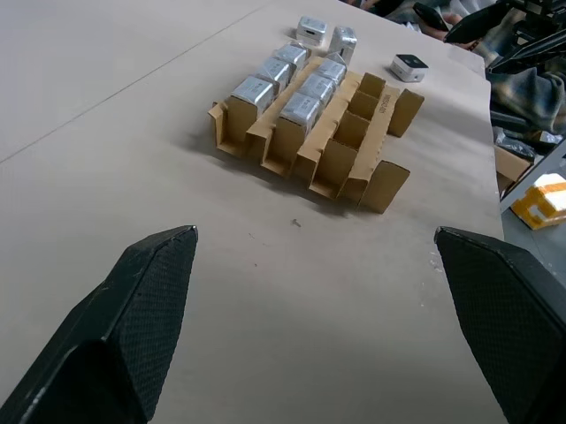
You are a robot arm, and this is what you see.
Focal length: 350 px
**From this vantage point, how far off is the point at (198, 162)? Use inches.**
10.8 in.

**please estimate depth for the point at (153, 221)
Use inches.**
8.9 in.

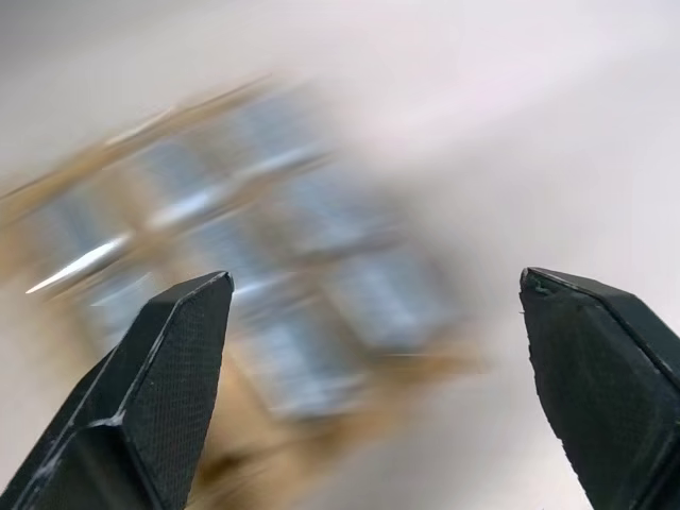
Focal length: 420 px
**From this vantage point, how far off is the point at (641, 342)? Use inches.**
2.5 in.

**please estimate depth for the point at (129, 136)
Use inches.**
9.2 in.

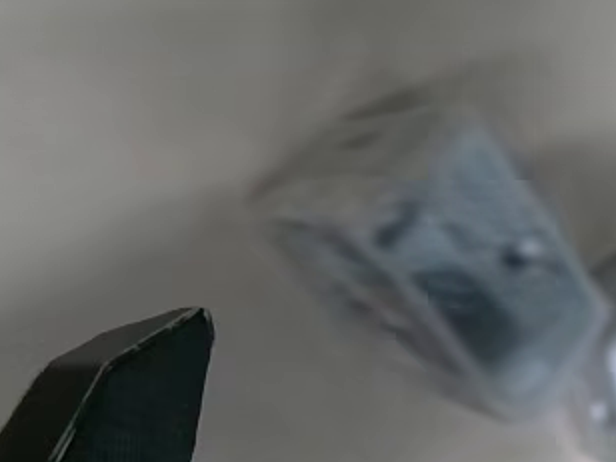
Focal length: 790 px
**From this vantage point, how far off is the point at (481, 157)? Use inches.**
4.5 in.

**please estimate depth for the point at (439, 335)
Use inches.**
4.6 in.

